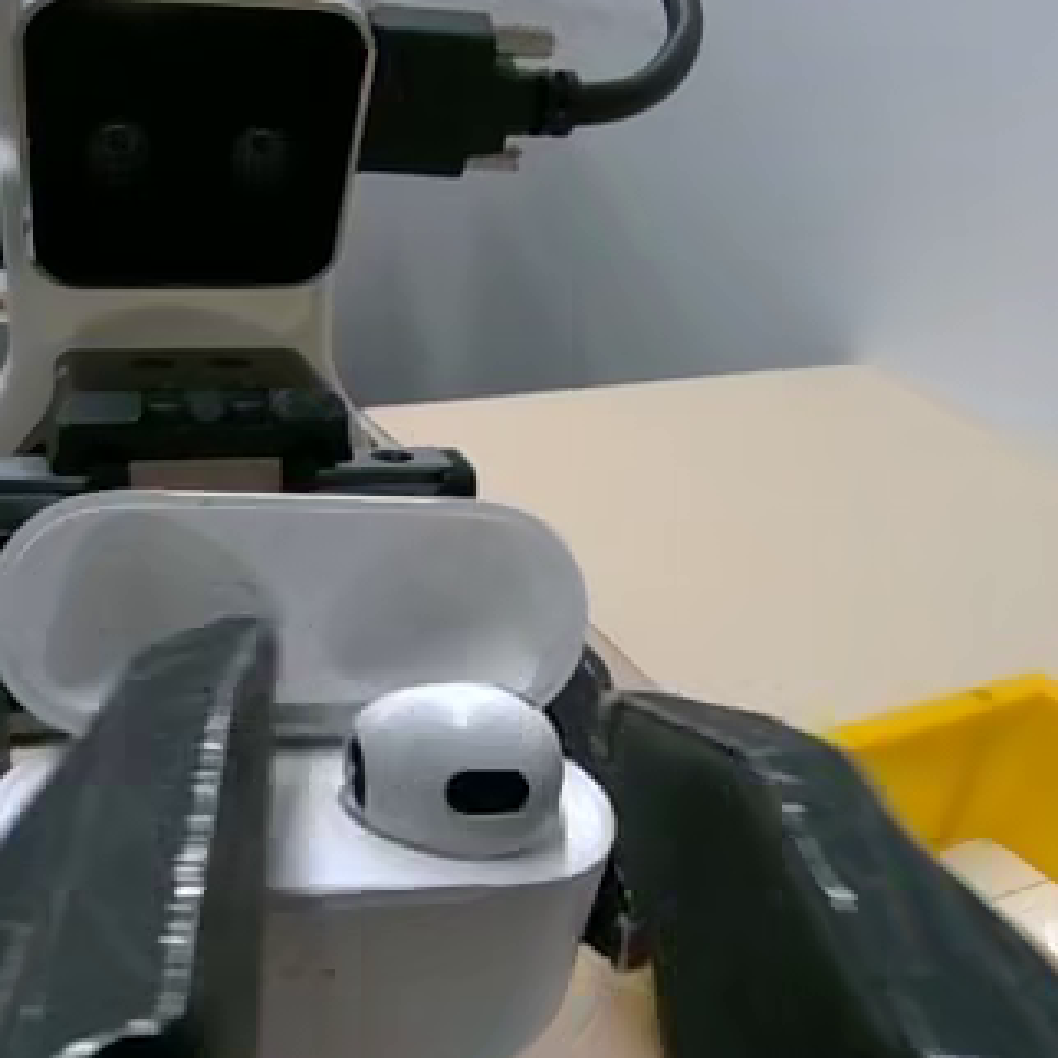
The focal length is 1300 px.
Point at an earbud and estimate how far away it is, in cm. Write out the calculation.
Position in the image: (451, 760)
Endpoints: (346, 770), (563, 770)
Size in pixels = 563 - 346 = 217 px
True size ≈ 1.8 cm
Distance from the camera = focal length × true size / size in pixels = 1300 × 1.8 / 217 = 10.8 cm
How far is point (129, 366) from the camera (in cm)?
16.7
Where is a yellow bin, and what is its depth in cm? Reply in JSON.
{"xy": [1013, 760], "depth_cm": 40.4}
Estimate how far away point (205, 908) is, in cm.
6.3
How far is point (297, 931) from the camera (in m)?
0.101
